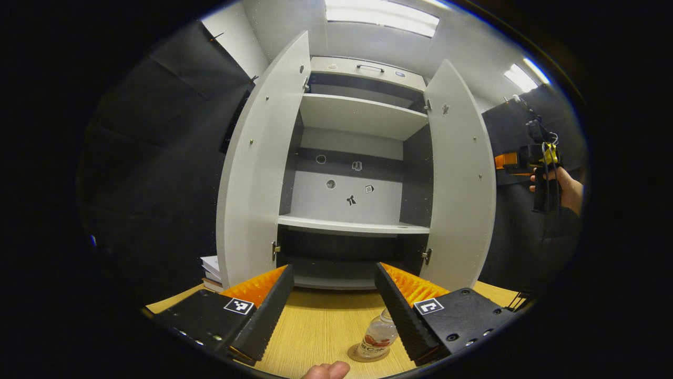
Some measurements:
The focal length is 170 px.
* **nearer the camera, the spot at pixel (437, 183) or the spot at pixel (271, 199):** spot at pixel (271, 199)
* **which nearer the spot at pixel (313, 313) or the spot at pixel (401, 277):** spot at pixel (401, 277)
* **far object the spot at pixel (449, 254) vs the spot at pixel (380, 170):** spot at pixel (380, 170)
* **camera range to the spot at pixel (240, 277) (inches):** 7.4
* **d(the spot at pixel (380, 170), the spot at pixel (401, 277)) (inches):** 25.8
